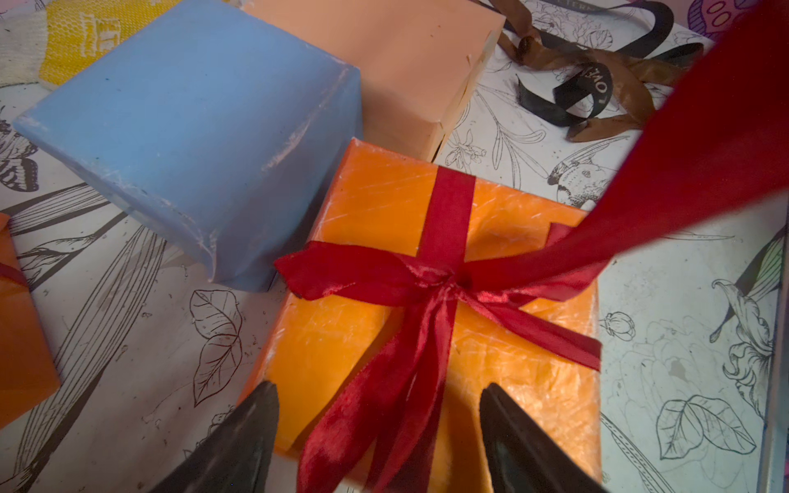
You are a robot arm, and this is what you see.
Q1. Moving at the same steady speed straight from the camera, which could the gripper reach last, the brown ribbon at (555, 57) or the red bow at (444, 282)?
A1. The brown ribbon.

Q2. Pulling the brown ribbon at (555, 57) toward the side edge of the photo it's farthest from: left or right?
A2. Left.

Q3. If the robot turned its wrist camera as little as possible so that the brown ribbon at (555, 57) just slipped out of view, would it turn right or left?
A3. Left.

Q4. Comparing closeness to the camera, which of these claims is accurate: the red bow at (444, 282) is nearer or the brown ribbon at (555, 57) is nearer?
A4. The red bow is nearer.

